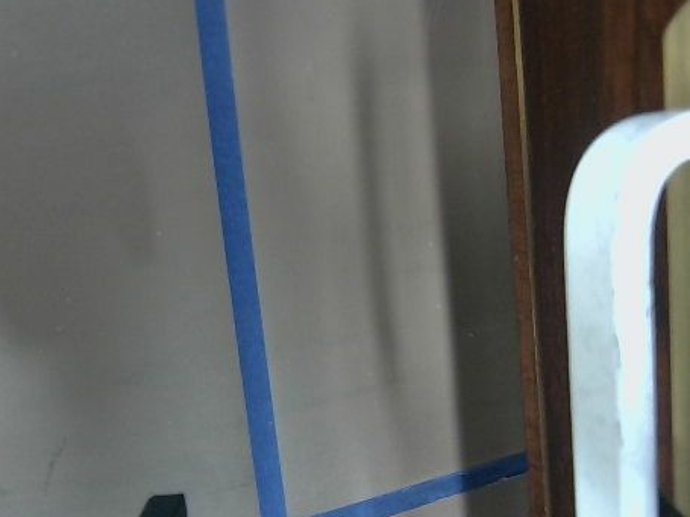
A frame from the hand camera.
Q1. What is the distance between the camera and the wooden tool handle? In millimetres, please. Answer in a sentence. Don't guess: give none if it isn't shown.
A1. none

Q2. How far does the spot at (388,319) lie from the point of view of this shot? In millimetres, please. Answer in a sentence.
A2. I'd estimate 272 millimeters.

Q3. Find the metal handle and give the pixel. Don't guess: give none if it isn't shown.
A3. (611,343)

